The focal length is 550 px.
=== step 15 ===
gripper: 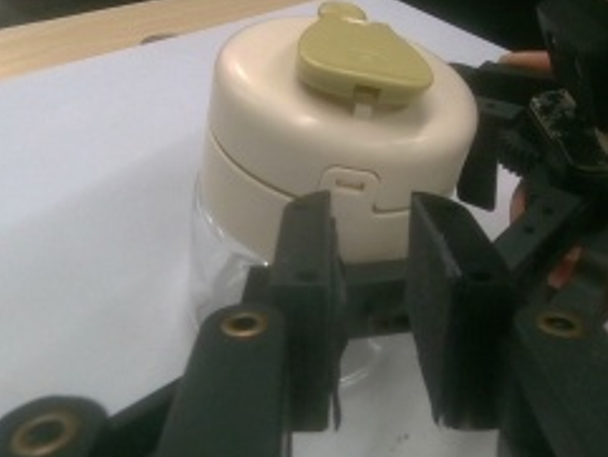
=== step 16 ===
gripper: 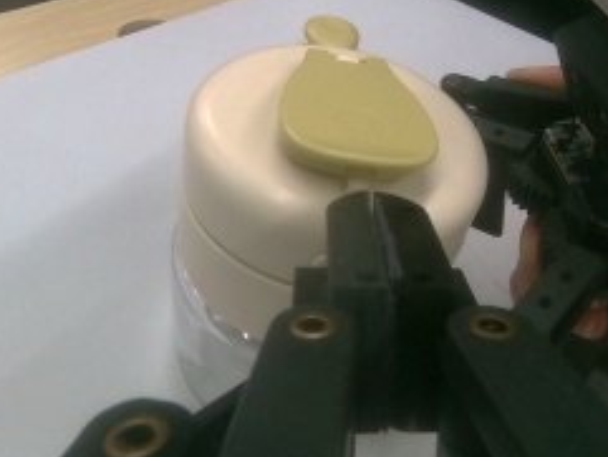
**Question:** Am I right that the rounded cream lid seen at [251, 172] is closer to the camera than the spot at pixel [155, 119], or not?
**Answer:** yes

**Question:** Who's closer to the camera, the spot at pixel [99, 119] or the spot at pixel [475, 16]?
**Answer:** the spot at pixel [99, 119]

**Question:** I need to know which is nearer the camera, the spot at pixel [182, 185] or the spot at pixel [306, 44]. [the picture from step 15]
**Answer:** the spot at pixel [306, 44]

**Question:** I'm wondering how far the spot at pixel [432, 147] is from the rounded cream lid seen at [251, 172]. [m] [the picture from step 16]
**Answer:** 0.035 metres

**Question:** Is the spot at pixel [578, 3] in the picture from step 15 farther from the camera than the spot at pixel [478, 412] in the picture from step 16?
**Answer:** yes

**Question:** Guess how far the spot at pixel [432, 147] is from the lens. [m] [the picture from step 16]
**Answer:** 0.103 metres

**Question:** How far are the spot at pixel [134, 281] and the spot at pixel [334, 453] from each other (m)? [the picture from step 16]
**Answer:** 0.195 metres

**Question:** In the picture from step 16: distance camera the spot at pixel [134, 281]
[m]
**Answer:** 0.234 metres

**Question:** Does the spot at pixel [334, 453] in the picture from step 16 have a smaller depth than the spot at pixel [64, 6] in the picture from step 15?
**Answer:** yes

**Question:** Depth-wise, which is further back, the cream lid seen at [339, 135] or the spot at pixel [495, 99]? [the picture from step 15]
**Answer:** the spot at pixel [495, 99]

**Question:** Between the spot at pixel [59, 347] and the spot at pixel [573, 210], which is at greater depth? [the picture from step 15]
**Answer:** the spot at pixel [59, 347]

